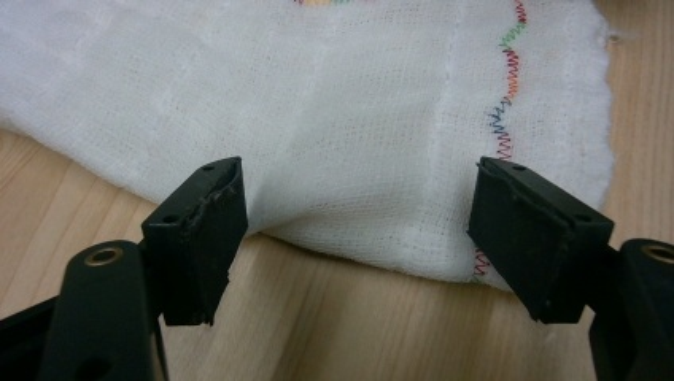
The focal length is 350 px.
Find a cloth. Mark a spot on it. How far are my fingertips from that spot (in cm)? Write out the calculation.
Where the fingertips would meet: pixel (352, 175), depth ≈ 10.8 cm
Cloth: pixel (334, 119), depth ≈ 11.5 cm
Ahead = object depth − fingertip depth = 11.5 − 10.8 = 0.7 cm
Right of the fingertips ≈ -0.6 cm
Down from the fingertips ≈ -1.9 cm
Distance = √(ahead² + right² + down²) = √(0.7² + (-0.6)² + (-1.9)²) = 2.1 cm
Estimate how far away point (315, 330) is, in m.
0.100
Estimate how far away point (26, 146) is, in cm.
13.4
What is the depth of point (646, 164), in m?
0.112
